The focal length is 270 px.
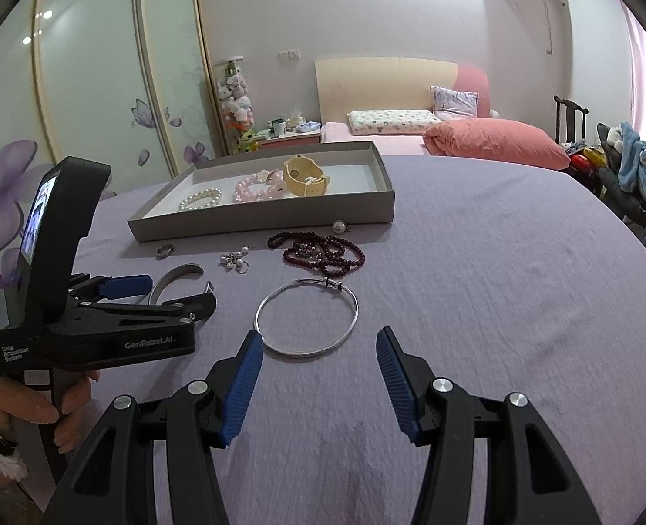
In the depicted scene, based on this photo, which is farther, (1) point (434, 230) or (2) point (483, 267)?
(1) point (434, 230)

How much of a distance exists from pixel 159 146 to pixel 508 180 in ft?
5.486

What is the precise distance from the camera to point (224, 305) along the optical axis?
198 mm

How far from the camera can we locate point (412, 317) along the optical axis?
0.558 feet

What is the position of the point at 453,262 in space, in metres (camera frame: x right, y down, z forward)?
(0.110, 0.000, 0.207)

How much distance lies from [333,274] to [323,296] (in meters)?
0.022

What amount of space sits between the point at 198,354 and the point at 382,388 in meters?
0.122

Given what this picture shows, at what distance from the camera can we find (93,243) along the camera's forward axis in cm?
33.0

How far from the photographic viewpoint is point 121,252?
0.288 metres

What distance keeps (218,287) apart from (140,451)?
0.569 ft

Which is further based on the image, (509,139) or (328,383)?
(509,139)

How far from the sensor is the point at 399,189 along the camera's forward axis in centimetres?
32.0

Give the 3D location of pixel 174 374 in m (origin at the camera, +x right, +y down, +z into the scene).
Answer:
(-0.100, 0.075, 0.150)

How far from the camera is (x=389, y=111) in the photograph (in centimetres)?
179.8

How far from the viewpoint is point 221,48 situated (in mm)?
1583

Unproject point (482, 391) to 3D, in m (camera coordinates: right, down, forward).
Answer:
(0.092, 0.073, 0.121)

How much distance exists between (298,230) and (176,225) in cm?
14.5

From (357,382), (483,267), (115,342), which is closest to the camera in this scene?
(115,342)

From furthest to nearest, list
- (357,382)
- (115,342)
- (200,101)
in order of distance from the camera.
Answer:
(200,101) > (357,382) > (115,342)

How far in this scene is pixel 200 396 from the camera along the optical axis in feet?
0.225

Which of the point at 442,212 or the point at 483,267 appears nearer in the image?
the point at 483,267

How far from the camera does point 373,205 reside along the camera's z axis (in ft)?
0.814

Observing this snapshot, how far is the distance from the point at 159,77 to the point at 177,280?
1.691 metres
